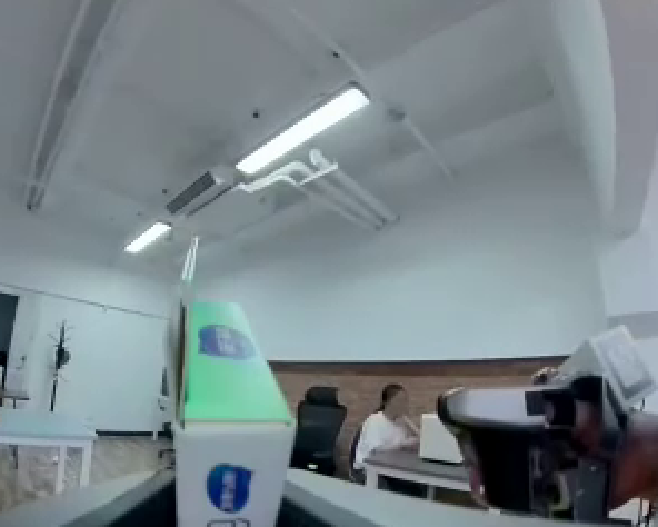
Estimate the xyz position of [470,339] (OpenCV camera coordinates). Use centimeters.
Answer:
(120.0, 59.7, 288.5)

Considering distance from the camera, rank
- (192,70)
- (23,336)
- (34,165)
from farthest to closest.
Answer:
(23,336) → (34,165) → (192,70)

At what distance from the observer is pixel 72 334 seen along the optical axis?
388.9 cm

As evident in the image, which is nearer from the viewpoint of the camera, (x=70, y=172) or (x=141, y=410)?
(x=70, y=172)

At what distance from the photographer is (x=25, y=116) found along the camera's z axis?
233.4cm

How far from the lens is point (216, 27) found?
2.063 m

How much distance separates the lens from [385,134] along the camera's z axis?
313.5 cm

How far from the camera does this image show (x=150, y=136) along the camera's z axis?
2960 mm

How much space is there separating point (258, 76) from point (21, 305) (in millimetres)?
5992

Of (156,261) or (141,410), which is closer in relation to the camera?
(141,410)

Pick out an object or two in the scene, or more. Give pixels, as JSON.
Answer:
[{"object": "bandage box", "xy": [227, 465]}]

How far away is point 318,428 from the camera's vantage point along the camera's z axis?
2.902m

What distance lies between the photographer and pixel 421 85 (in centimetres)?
266.4

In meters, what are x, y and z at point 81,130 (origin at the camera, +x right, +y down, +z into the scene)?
(-2.276, -1.421, 2.598)

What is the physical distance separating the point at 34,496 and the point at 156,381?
131.01 inches

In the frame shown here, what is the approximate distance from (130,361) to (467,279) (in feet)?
15.538

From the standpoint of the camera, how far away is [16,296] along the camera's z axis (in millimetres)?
4510

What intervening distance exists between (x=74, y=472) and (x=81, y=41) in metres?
3.911
